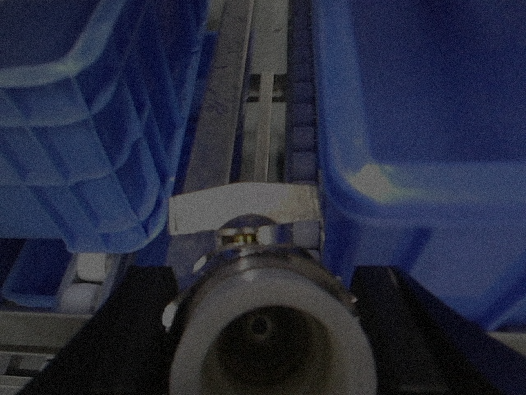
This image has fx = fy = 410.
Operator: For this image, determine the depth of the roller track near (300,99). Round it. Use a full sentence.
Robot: From the lens, the roller track near (300,99) is about 45 centimeters away.
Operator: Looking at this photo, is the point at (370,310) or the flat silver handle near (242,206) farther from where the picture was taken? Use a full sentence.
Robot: Of the two, the point at (370,310) and the flat silver handle near (242,206), the farther is the flat silver handle near (242,206).
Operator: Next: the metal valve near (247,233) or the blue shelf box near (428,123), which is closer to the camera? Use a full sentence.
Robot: Of the blue shelf box near (428,123) and the metal valve near (247,233), the one nearer the lens is the metal valve.
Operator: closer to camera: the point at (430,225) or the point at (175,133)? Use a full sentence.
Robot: Comparing how far the point at (430,225) and the point at (175,133) are from the camera, the nearer is the point at (430,225).
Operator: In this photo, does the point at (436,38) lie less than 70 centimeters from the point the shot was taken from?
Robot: yes
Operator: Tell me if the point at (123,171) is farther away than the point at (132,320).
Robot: yes
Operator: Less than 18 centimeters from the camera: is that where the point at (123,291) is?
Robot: yes
